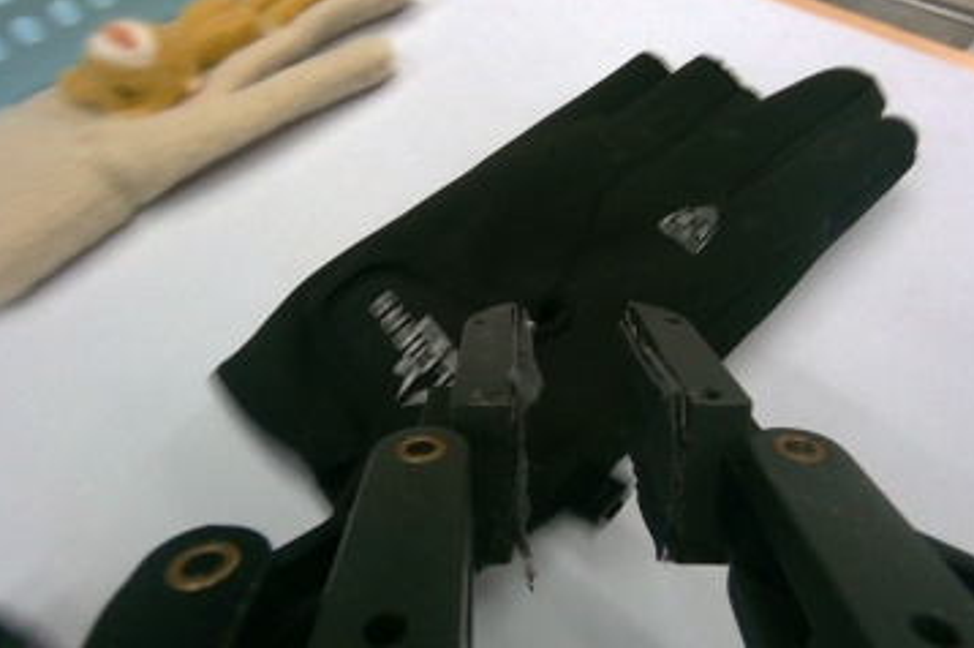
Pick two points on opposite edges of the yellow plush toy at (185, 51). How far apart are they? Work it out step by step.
Physical size: about 7.9 cm
Edges: (59, 86), (280, 26)
Size in pixels = sqrt((280 - 59)^2 + (86 - 26)^2) = 229 px
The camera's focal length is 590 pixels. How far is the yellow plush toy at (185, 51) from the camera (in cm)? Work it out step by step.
Distance = focal length * physical size / size in pixels = 590 * 7.9 / 229 = 20.4 cm
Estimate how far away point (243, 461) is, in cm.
15.5
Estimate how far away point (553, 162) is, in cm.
17.3
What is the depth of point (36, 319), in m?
0.18
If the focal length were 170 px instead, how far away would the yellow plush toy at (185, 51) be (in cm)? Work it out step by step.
Distance = focal length * physical size / size in pixels = 170 * 7.9 / 229 = 5.9 cm
